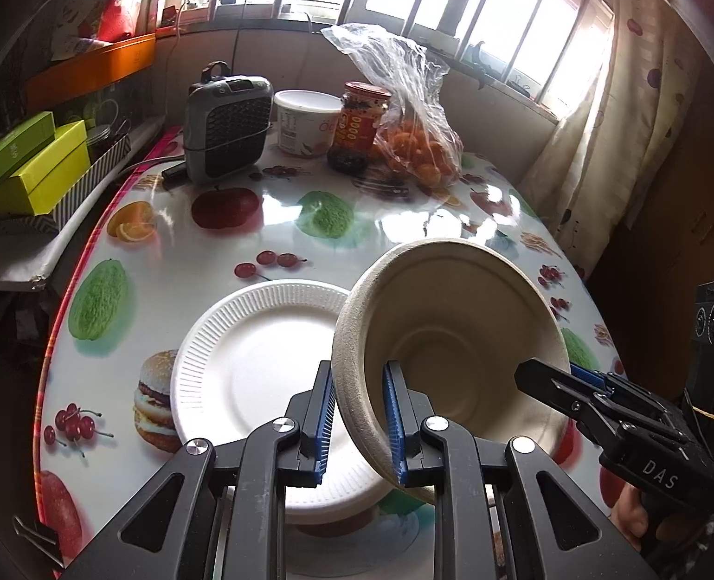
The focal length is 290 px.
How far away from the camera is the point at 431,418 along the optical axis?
0.262 feet

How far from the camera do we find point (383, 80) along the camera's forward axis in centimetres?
36.1

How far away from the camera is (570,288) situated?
0.38 m

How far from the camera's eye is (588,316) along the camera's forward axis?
1.156 ft

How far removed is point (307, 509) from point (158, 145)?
55.6 cm

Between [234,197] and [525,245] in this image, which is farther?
[525,245]

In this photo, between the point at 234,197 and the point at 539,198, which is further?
the point at 539,198

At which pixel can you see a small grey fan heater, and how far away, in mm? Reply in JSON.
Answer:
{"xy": [227, 123], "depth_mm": 258}

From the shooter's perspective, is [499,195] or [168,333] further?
[499,195]

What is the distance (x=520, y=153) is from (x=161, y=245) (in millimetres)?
872

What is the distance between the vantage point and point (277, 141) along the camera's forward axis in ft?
1.41

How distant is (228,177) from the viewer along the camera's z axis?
1.101 ft

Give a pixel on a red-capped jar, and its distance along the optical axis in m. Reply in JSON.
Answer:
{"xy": [361, 120], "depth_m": 0.339}

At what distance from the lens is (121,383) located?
0.517 feet

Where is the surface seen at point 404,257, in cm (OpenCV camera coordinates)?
(2.3, -1.6, 13.6)

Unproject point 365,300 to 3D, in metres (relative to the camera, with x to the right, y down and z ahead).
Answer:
(0.004, 0.004, 0.115)

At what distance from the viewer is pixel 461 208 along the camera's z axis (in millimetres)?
434

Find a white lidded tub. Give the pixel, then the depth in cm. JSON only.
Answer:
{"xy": [308, 123], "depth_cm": 35.9}

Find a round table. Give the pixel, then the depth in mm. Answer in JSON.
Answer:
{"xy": [196, 273], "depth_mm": 237}

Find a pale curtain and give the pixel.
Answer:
(605,139)

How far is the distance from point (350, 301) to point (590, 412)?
4.80 inches

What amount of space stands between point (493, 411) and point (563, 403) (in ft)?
0.17
